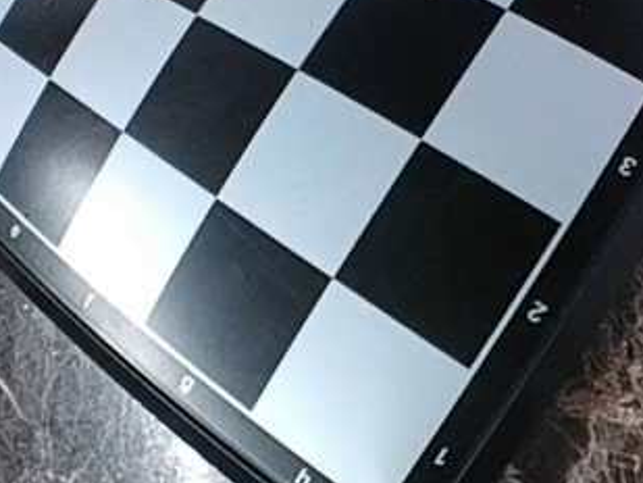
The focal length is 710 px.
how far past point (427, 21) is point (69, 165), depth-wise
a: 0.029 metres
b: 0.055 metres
a
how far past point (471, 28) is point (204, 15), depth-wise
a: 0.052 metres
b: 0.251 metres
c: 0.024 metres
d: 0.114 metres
c
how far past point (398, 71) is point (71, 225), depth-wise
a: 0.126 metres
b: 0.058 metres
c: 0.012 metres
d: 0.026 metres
d
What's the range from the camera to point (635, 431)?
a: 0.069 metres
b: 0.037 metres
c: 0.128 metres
c
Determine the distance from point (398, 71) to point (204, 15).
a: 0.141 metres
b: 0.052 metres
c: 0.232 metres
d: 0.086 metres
b
